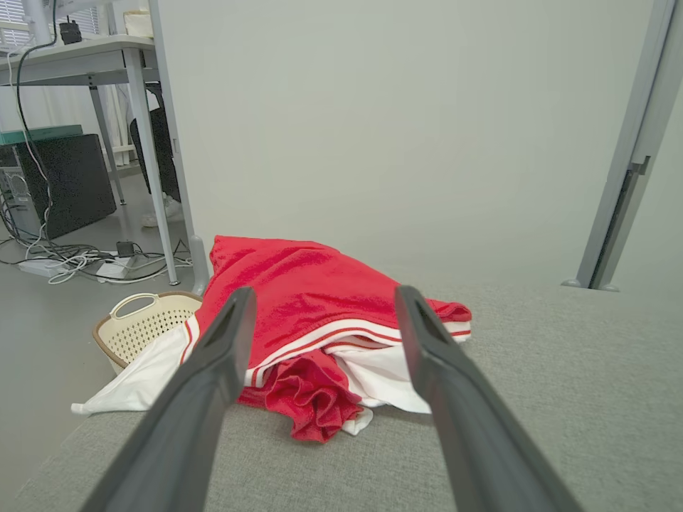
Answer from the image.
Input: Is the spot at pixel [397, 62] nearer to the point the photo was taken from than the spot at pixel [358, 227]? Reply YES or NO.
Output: YES
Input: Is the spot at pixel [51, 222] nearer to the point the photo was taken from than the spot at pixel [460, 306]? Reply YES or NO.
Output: NO
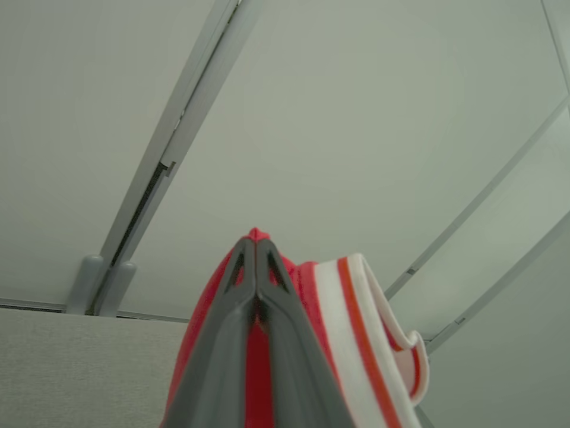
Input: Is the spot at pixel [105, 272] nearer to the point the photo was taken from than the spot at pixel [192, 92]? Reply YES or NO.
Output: NO
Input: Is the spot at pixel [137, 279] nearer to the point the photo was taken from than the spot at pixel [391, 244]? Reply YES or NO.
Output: YES
